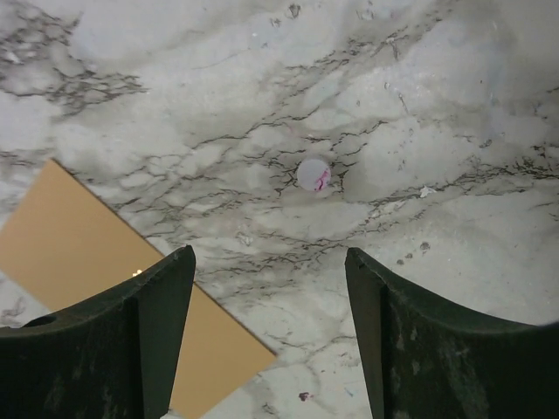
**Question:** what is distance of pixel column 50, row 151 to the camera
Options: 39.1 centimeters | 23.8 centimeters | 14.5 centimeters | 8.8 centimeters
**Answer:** 23.8 centimeters

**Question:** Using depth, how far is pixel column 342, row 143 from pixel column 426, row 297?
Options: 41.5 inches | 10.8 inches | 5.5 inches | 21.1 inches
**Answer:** 5.5 inches

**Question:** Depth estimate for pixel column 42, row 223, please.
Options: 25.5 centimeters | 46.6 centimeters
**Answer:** 25.5 centimeters

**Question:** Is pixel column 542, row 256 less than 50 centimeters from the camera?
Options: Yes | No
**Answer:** Yes

